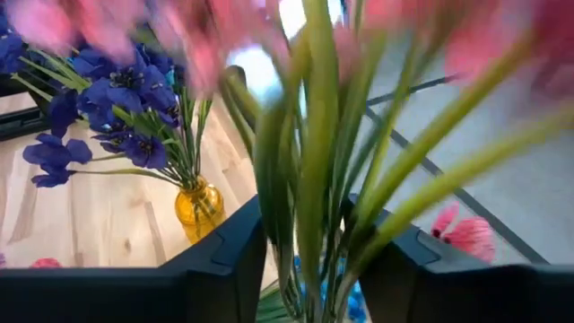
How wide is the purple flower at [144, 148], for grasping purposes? Roughly 25 mm.
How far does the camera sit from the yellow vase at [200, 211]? Roughly 375 mm.
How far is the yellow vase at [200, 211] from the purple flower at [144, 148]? Roughly 193 mm.
